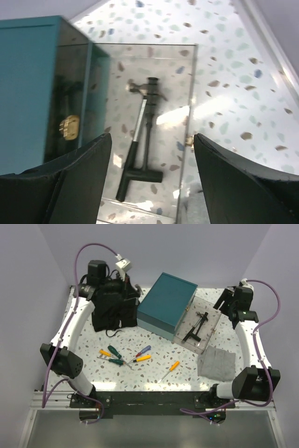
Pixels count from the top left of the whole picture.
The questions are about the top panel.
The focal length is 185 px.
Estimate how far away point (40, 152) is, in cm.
25.8
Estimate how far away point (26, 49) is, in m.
0.278
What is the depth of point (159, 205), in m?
0.370
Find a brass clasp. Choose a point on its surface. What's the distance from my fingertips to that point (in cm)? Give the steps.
Where the fingertips would meet: at (151, 137), depth ≈ 14.9 cm
Brass clasp: at (70, 127), depth ≈ 28.5 cm
Forward = object depth − fingertip depth = 28.5 − 14.9 = 13.6 cm
Right of the fingertips ≈ -12.8 cm
Down from the fingertips ≈ 0.1 cm
Total distance = √(forward² + right² + down²) = √(13.6² + (-12.8)² + 0.1²) = 18.7 cm
